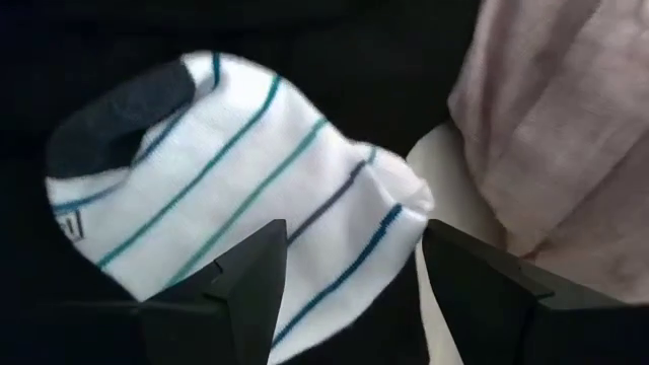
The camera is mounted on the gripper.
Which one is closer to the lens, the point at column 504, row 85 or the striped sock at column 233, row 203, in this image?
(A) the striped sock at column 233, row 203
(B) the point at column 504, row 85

A

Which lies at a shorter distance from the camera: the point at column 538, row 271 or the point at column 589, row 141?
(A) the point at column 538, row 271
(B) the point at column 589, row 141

A

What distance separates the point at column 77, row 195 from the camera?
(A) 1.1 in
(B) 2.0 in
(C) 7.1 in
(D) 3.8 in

D

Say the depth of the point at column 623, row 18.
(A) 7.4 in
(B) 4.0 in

B

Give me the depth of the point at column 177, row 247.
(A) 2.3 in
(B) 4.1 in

B

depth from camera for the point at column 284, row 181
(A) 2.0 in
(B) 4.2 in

B

